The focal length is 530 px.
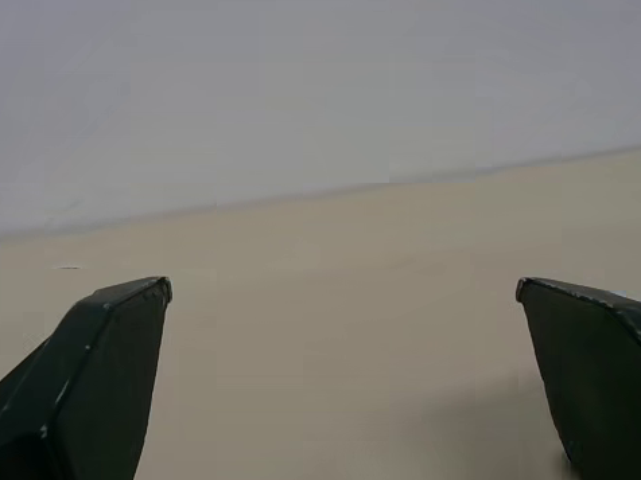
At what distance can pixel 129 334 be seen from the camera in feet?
0.259

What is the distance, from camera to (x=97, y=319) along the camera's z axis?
7.2 cm

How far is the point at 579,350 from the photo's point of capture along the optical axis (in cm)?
8.3

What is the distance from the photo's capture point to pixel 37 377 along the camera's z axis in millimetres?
63

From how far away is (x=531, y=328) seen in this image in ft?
0.334

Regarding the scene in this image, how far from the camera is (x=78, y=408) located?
2.45 inches

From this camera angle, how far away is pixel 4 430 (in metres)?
0.057

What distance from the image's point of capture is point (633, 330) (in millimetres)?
72
